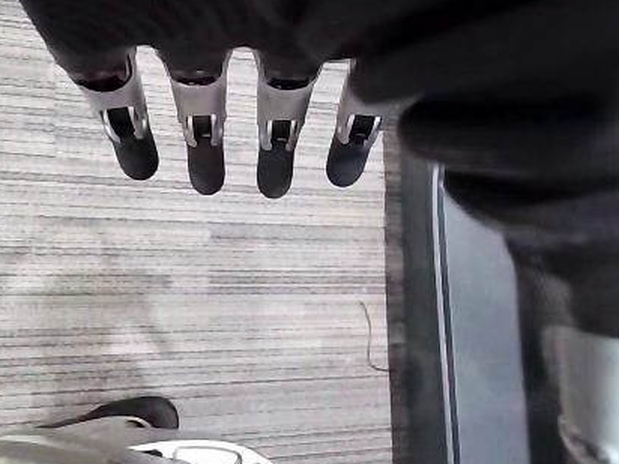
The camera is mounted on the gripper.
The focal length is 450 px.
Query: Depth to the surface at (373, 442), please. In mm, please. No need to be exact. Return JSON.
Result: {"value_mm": 614}
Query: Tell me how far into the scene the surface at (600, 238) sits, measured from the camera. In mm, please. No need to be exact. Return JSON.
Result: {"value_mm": 69}
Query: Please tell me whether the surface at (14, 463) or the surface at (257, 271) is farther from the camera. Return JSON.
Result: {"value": "surface at (257, 271)"}
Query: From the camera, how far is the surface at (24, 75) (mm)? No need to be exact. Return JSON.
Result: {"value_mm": 555}
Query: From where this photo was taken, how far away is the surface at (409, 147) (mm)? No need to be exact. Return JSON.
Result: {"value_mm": 85}
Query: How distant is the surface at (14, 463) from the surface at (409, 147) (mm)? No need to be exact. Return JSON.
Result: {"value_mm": 147}
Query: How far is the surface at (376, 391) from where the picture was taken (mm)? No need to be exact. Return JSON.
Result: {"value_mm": 630}
